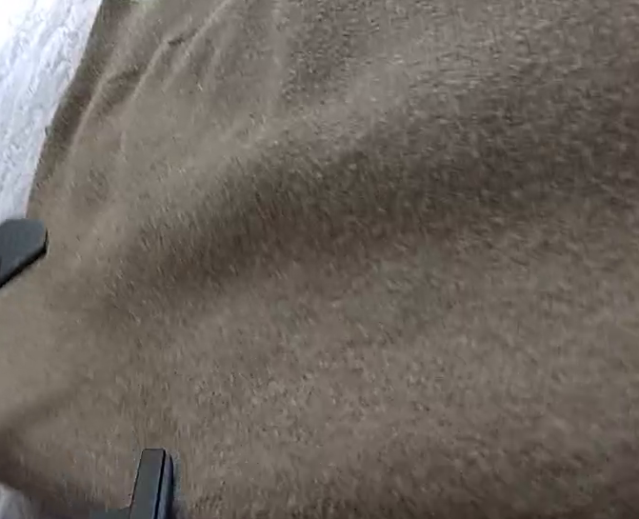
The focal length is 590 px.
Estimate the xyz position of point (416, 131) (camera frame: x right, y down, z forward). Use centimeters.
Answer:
(2.1, -2.6, 12.0)

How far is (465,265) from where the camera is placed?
0.366 ft

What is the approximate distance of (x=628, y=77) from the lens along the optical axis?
0.093m

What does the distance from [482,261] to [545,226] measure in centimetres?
1.4

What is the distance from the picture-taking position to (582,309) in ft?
0.297

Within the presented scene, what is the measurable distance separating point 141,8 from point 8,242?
0.228 metres

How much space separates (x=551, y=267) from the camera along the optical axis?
0.322 ft

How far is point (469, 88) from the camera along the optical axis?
11.4 centimetres

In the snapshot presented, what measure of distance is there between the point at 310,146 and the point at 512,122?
0.051 meters

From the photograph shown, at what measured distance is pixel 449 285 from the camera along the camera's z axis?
0.368ft

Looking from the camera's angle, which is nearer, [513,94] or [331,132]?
[513,94]

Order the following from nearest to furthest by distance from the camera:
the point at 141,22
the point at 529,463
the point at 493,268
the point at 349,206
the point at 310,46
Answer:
the point at 529,463, the point at 493,268, the point at 349,206, the point at 310,46, the point at 141,22

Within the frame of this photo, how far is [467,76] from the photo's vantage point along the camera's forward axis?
0.117m

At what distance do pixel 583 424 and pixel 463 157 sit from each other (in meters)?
0.057

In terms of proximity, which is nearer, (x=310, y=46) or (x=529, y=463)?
(x=529, y=463)

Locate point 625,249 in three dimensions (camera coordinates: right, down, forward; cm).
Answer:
(5.2, -0.3, 9.0)

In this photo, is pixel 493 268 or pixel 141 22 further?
pixel 141 22

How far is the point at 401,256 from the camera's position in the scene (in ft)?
0.400

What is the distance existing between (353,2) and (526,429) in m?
0.130

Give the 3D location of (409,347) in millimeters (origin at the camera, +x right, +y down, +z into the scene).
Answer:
(17, 16, 109)

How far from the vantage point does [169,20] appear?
0.281 meters

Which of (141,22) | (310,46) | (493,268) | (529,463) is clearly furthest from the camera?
(141,22)

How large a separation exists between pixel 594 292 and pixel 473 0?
0.078 m
